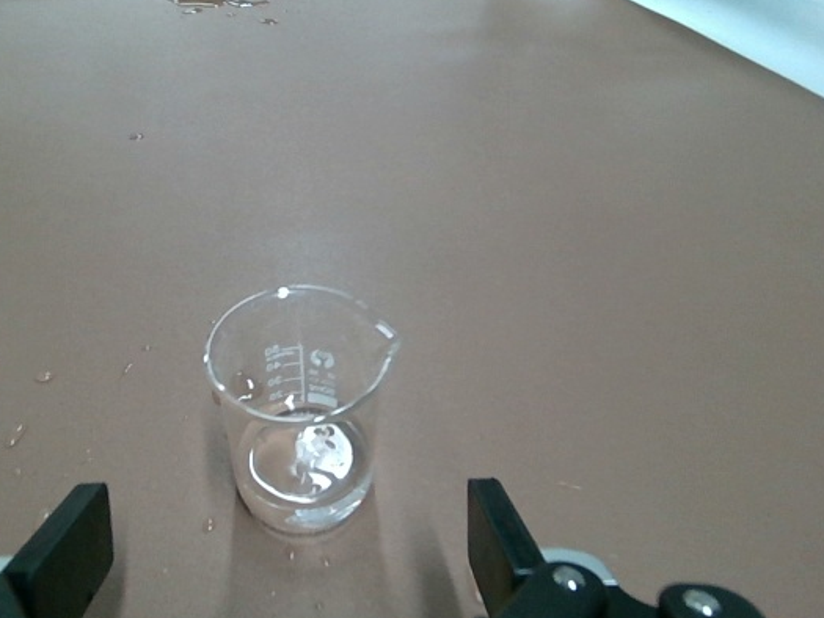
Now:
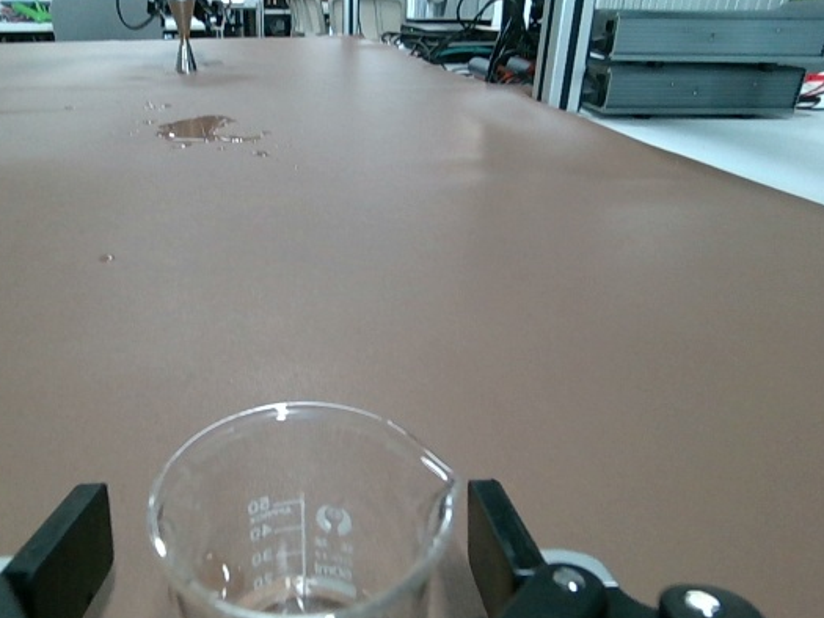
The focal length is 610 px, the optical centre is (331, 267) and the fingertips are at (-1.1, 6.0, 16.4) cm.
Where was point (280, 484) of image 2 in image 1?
[285, 337]
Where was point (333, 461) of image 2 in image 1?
[320, 324]
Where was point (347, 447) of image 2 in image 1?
[329, 315]
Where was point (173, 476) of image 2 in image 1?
[216, 336]
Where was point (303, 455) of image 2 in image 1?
[300, 320]
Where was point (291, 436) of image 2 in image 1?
[291, 308]
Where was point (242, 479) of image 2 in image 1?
[260, 335]
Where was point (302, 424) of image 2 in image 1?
[299, 300]
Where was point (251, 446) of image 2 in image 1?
[265, 314]
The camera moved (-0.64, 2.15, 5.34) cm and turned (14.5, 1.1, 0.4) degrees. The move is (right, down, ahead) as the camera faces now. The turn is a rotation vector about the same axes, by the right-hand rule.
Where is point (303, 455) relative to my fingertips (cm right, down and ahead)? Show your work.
Same point in image 1: (300, 320)
Lens distortion: small, but the shift is too small to rely on once the turn is undone
Depth by eye ≈ 18.0 cm
Right of the camera = (x - centre x) · depth / focal length = (303 - 331) · 18.0 / 610 = -0.8 cm
Down from the camera = (y - centre y) · depth / focal length = (455 - 267) · 18.0 / 610 = 5.5 cm
Offset = (right, down, depth) - fingertips = (-0.8, 5.5, 18.0) - (-1.1, 6.0, 16.4) = (0.3, -0.5, 1.6) cm
Is that point where the fingertips would close? no
